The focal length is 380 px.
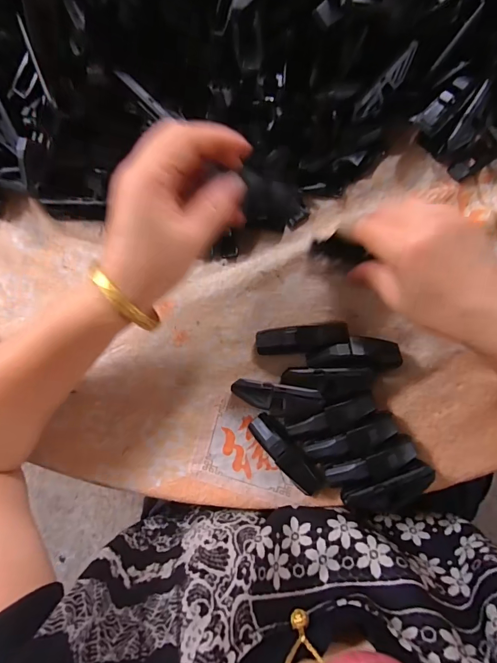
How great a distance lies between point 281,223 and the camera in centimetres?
32.9

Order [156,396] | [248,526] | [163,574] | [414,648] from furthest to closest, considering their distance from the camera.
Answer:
[156,396]
[248,526]
[163,574]
[414,648]

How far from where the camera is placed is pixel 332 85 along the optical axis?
29.7 centimetres

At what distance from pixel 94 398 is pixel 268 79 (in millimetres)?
283

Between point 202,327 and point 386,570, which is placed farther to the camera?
point 202,327

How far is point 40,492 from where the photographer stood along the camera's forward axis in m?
1.09

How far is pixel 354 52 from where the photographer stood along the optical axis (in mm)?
292

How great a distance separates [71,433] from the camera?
1.059 feet

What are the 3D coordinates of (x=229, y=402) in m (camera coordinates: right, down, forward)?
(-0.016, 0.061, 0.323)

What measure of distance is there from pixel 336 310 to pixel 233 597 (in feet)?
0.71

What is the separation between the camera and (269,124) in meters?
0.30

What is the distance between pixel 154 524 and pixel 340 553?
15.0 cm

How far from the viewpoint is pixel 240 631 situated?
209mm

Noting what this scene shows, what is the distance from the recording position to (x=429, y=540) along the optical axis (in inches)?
12.26

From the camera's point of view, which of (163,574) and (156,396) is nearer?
(163,574)

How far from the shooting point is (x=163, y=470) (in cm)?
31.7

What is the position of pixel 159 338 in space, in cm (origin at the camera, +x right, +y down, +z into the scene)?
(-7.7, 0.7, 32.8)

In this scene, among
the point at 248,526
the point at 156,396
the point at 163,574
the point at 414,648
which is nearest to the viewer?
the point at 414,648

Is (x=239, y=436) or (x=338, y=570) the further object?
(x=239, y=436)

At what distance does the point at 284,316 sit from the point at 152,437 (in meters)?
0.15

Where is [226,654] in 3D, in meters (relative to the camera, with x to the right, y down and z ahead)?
(-0.012, 0.169, 0.195)

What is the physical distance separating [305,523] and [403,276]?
0.630 feet

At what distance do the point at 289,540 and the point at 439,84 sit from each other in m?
0.37
